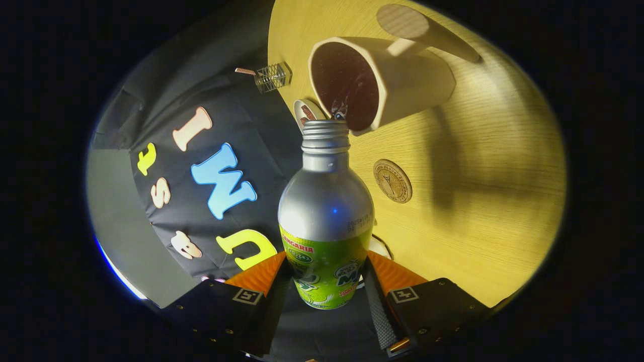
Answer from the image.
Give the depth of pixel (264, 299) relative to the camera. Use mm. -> 67
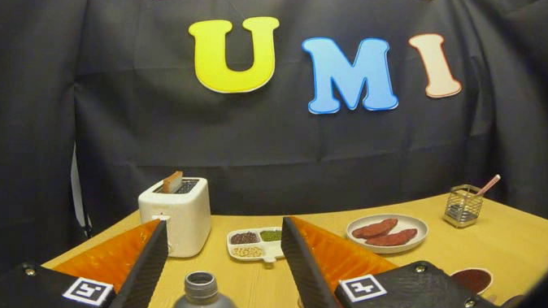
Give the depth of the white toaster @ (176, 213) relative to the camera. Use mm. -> 454
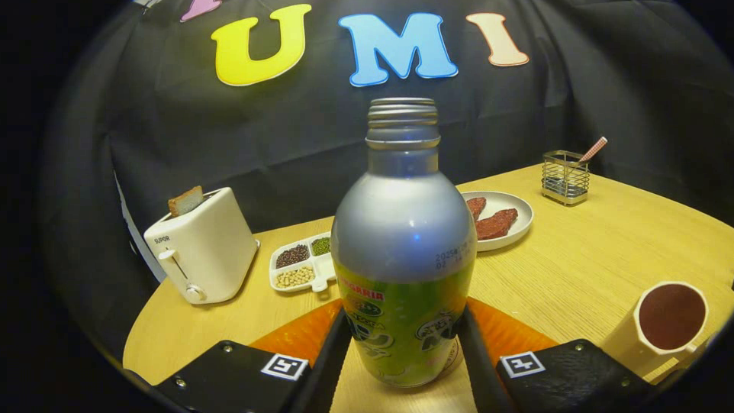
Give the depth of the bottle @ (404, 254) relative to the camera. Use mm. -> 83
